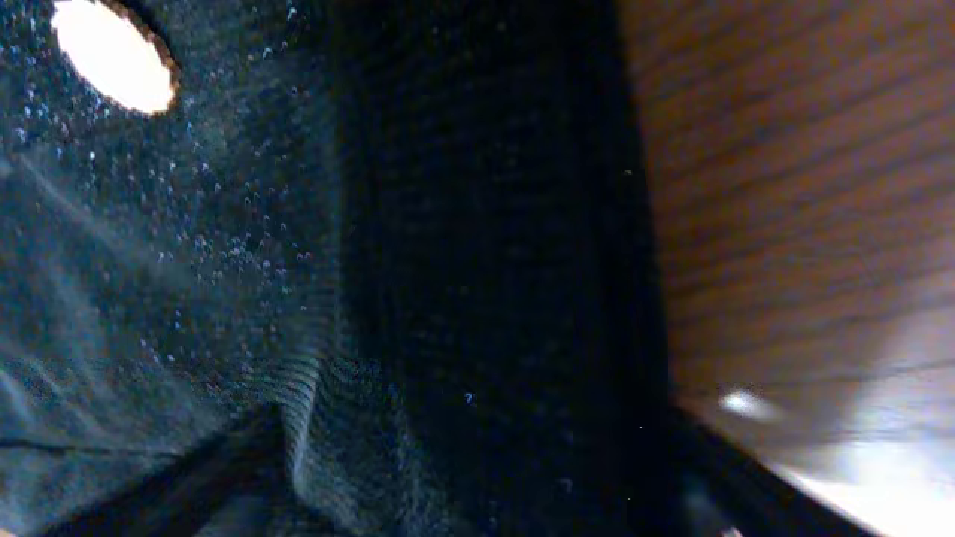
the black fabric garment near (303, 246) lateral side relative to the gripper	left
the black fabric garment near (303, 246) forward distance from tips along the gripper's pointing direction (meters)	0.024
